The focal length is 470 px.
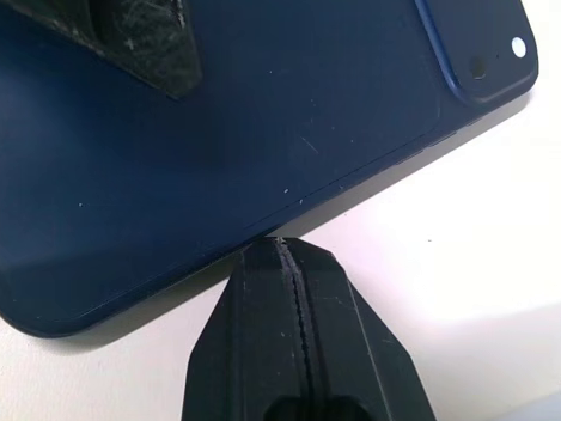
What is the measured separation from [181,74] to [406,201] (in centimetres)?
7.3

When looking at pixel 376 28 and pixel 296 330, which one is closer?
pixel 296 330

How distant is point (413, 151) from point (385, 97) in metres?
0.01

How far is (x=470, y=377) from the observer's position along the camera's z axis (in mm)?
118

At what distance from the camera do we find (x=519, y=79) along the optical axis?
0.14m

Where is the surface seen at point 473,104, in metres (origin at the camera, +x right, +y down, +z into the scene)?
(0.051, -0.028, 0.131)

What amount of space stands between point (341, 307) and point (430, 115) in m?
0.07

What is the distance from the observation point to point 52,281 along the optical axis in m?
0.08

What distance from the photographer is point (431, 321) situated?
0.390ft

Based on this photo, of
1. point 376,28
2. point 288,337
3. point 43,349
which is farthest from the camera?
point 376,28

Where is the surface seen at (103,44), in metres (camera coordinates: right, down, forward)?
(-0.026, -0.025, 0.068)

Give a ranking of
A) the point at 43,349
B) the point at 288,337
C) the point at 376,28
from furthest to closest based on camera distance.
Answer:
the point at 376,28 > the point at 43,349 > the point at 288,337

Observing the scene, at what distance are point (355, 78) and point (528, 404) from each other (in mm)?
91

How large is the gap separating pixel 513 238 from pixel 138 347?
106mm

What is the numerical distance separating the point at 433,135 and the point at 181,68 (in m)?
0.07

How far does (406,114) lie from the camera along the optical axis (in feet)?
0.39

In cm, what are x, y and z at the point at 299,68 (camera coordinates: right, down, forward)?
(0.4, -3.1, 10.3)

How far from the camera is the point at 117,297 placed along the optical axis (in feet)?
0.27

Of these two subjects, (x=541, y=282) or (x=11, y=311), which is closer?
(x=11, y=311)

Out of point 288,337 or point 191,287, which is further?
point 191,287

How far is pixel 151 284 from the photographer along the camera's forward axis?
8.5 centimetres

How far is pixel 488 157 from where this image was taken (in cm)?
14.2

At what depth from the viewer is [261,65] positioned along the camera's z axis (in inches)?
3.86
